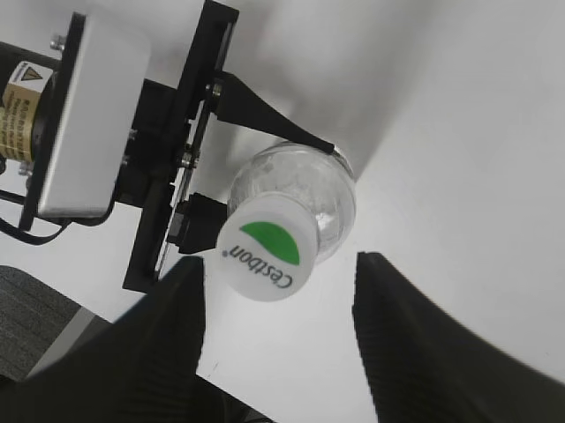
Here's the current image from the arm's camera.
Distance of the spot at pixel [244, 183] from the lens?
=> 182 mm
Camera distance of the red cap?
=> red cap not visible
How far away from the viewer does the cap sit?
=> 125 mm
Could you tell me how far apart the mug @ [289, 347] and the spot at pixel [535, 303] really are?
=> no mug in view
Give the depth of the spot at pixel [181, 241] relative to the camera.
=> 224 mm
